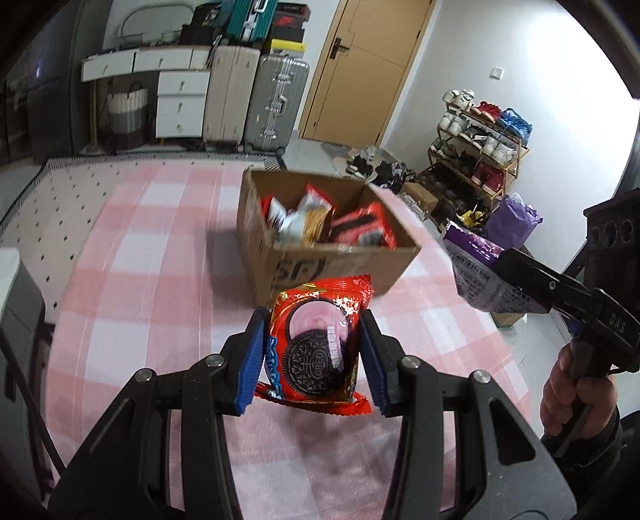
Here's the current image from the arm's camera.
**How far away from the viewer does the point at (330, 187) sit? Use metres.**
That's 0.426 metres.

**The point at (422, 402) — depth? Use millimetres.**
Roughly 57 millimetres from the viewpoint.

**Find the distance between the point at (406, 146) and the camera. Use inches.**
Depth: 107.5 inches.

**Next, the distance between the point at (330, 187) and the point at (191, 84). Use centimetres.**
Looks like 184.8 centimetres.

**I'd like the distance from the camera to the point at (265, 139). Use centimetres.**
About 204.3 centimetres from the camera.

